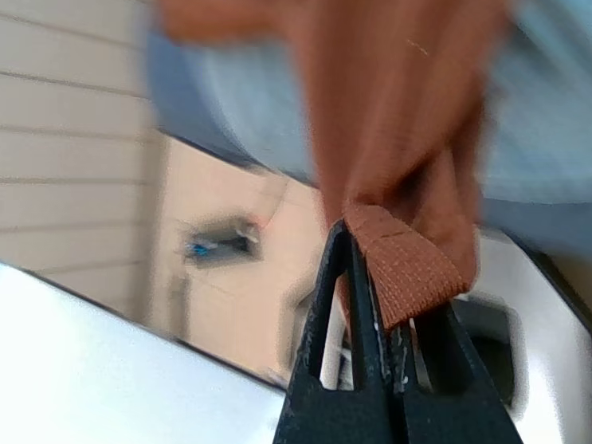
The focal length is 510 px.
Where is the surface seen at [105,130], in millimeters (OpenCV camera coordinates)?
(-528, -255, 1471)

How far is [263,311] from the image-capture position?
4.857ft

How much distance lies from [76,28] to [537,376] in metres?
1.288

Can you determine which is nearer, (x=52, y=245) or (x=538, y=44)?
(x=538, y=44)

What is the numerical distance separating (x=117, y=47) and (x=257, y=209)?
0.572m

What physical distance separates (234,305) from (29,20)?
2.946ft

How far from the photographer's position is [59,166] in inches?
55.01

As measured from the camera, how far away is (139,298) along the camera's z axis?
1.738m

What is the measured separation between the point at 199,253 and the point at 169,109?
925mm

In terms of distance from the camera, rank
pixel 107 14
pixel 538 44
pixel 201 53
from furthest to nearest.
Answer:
pixel 107 14
pixel 201 53
pixel 538 44

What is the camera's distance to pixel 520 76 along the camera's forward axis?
35.7cm

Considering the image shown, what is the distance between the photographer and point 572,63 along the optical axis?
1.091 feet

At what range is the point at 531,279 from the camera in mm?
686

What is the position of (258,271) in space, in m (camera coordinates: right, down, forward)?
(-0.105, 0.142, 1.484)

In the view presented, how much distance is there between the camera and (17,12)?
1.210 metres

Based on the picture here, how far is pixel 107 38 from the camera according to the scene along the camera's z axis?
1391 mm

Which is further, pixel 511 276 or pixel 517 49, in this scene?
pixel 511 276
